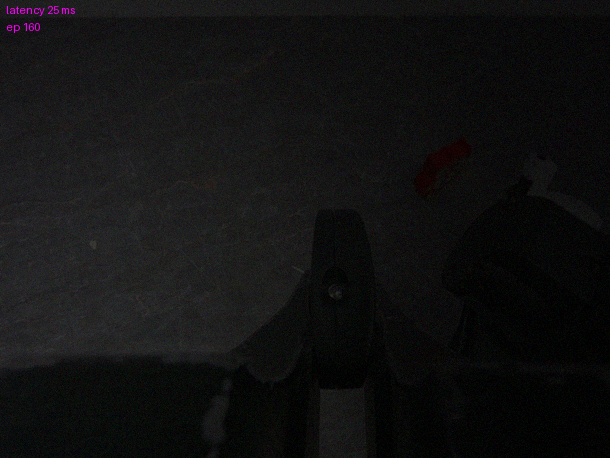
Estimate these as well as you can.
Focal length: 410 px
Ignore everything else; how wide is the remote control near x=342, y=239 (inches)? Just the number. 0.5
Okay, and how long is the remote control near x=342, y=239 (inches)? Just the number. 1.5
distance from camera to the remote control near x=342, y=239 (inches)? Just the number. 3.4
